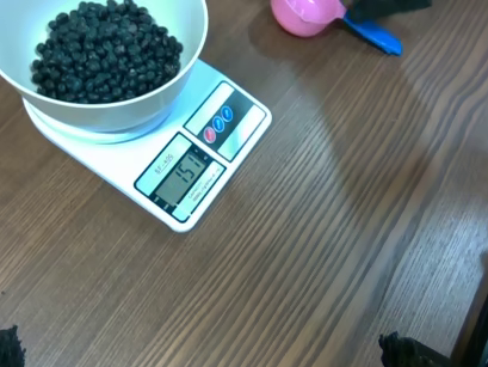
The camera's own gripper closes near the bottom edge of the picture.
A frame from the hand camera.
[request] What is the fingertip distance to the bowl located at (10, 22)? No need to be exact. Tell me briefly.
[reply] approx 320 millimeters
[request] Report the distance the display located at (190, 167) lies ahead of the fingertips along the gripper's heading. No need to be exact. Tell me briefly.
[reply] 256 millimeters.
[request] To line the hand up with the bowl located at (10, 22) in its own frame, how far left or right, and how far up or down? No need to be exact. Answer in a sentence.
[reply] To center the bowl located at (10, 22) on the tool axis, the gripper moves 159 millimeters to the left and 77 millimeters up.
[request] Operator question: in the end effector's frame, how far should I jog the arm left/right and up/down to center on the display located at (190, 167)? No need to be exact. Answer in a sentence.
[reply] The alignment correction needed for the display located at (190, 167) in the gripper's own frame is 19 millimeters to the left and 40 millimeters down.
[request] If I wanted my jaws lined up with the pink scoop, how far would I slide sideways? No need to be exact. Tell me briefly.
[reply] Roughly 101 millimeters to the right for the pink scoop.
